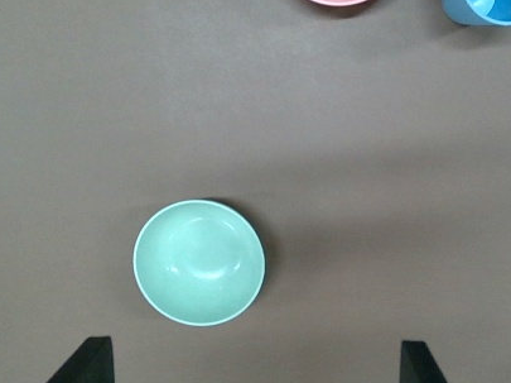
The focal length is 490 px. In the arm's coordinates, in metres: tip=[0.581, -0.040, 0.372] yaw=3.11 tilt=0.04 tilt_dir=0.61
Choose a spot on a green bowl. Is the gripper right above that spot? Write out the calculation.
Green bowl: pixel (198, 255)
Where the gripper would land: (291, 179)
Error right in the picture ≈ -0.104 m
Error up in the picture ≈ -0.085 m
Picture right, in the arm's axes = (cos(yaw), sin(yaw)) = (cos(3.11), sin(3.11)) = (-1.000, 0.032)
Picture up, in the arm's axes = (-sin(yaw), cos(yaw)) = (-0.032, -1.000)
Move = error right × picture right + error up × picture up = -0.104 × (-1.000, 0.032) + (-0.085) × (-0.032, -1.000) = (0.107, 0.082) m
Target = tip + move = (0.581, -0.040) + (0.107, 0.082) = (0.688, 0.042) m
Distance to move = √(0.107² + 0.082²) = 0.135 m
Lined up (within 0.02 m)? 0.135 ≥ 0.02, so no
